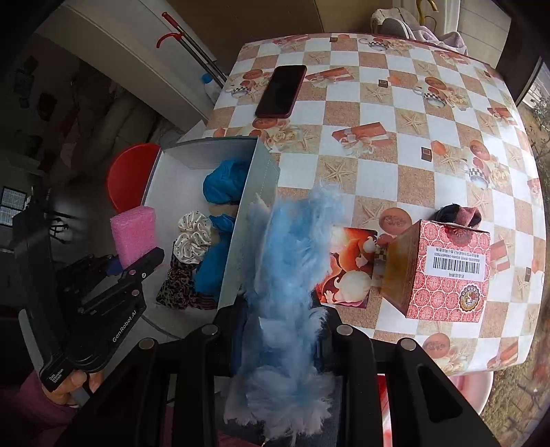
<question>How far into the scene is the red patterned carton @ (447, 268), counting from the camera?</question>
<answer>About 122 mm from the camera.</answer>
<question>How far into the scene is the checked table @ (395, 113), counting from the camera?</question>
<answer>About 292 mm from the camera.</answer>
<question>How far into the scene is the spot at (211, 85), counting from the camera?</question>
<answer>About 943 mm from the camera.</answer>
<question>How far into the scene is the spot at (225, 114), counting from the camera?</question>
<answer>About 407 mm from the camera.</answer>
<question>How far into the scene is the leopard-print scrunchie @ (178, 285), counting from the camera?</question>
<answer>About 321 mm from the camera.</answer>
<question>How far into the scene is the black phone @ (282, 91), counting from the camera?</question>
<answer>About 360 mm from the camera.</answer>
